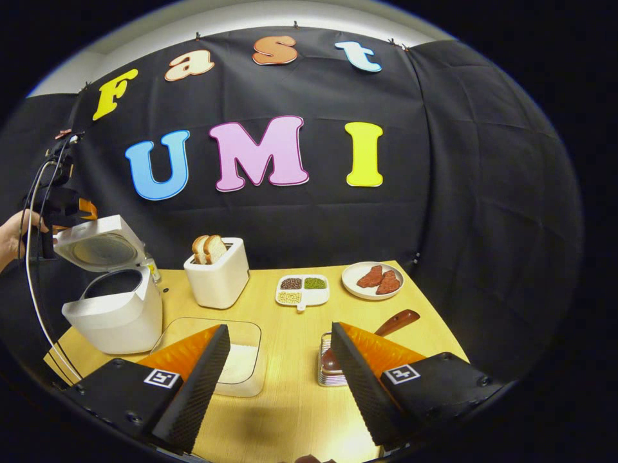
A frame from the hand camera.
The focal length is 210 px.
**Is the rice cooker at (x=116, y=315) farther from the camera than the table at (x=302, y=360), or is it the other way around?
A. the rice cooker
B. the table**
B

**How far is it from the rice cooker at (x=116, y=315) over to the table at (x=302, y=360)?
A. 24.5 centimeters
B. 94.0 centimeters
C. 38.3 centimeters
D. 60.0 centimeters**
C

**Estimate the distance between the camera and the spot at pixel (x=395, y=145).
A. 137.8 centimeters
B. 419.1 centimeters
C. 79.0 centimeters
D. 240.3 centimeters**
C

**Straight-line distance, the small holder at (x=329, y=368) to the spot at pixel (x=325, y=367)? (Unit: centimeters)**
0.7 centimeters.

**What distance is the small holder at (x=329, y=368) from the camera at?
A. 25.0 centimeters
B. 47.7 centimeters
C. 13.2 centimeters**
A

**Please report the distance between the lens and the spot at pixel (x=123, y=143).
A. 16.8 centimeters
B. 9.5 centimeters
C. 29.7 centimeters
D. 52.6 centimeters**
D

